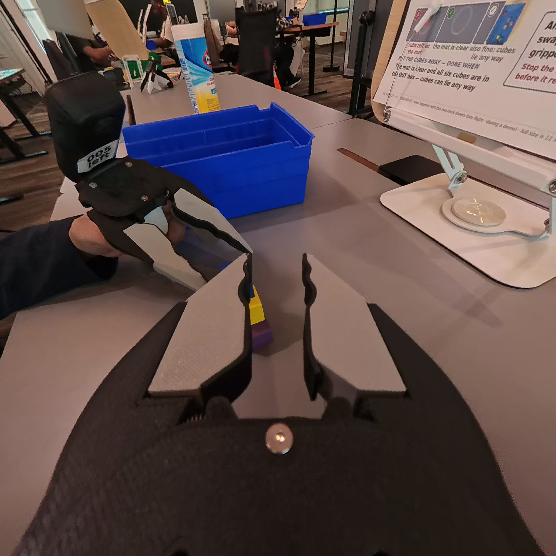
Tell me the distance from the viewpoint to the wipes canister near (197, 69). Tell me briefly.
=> Somewhere near 65.6 centimeters.
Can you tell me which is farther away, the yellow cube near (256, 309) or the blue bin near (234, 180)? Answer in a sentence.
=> The blue bin is deeper.
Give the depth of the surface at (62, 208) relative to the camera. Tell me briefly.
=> 44.8 centimeters from the camera.
